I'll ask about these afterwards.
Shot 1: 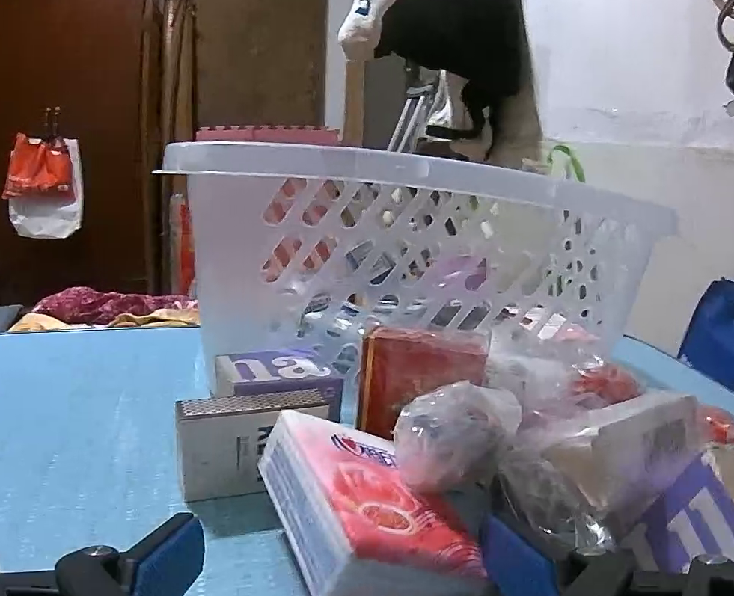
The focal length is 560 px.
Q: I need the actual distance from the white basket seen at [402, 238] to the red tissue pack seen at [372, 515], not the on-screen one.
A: 14.6 centimetres
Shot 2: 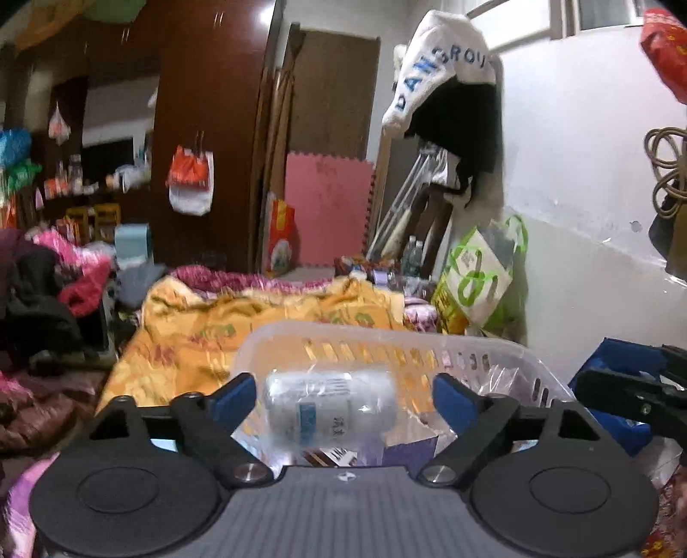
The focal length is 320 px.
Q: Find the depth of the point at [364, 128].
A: 245.1 centimetres
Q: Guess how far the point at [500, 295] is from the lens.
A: 85.7 centimetres
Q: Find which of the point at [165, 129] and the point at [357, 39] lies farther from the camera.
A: The point at [357, 39]
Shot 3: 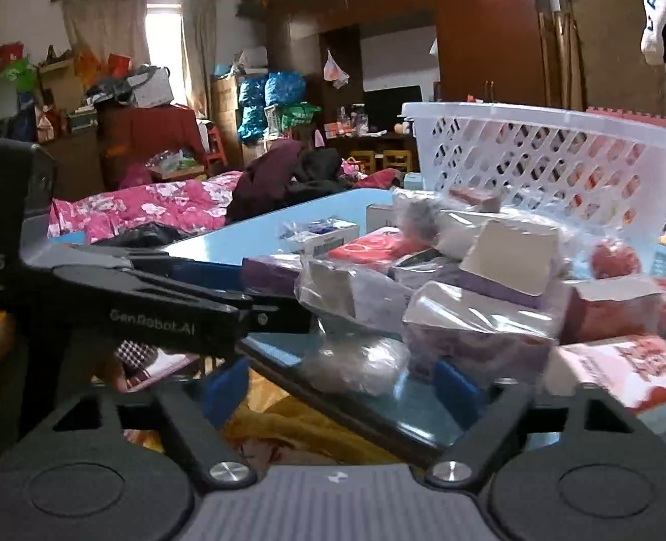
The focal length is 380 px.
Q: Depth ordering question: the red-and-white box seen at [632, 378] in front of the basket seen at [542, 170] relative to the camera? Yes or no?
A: Yes
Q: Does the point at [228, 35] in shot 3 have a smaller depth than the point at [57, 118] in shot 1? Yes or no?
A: No
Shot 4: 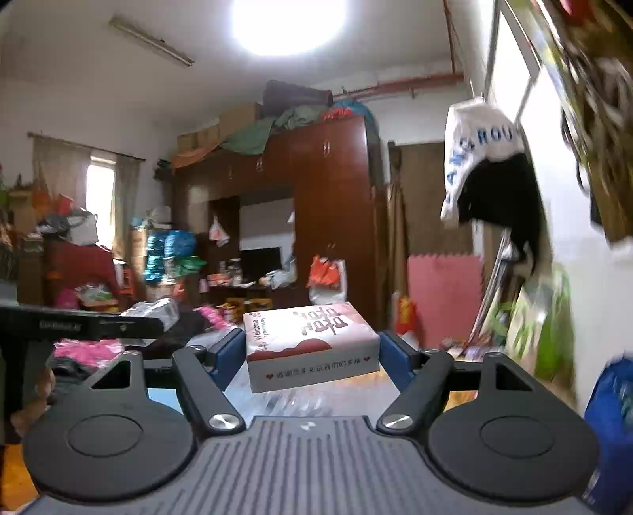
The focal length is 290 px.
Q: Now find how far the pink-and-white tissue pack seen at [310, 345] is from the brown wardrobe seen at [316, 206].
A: 267.7 centimetres
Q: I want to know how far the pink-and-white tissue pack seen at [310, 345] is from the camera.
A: 11.8 centimetres
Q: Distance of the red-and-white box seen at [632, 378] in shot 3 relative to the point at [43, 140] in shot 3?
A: 332.4 centimetres
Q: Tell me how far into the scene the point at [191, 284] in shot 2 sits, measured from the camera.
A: 108.4 centimetres
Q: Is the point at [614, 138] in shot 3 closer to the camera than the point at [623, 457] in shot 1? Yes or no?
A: No
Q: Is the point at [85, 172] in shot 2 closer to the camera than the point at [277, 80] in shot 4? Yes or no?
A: Yes
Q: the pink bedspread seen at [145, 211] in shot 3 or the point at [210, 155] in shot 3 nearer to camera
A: The pink bedspread seen at [145, 211] in shot 3
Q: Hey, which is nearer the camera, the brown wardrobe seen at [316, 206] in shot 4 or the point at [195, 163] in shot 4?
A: The brown wardrobe seen at [316, 206] in shot 4
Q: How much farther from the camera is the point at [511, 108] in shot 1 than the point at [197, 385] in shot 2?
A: 75.4 centimetres
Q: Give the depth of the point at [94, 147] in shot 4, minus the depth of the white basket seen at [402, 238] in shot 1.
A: 263.2 centimetres
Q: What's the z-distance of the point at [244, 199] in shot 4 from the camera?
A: 341.2 centimetres
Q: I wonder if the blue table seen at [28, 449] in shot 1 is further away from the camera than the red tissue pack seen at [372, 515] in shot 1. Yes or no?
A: Yes
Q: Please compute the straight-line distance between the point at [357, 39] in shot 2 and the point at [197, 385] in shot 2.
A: 285.2 centimetres
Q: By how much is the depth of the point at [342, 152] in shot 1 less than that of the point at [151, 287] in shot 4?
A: 299.1 centimetres
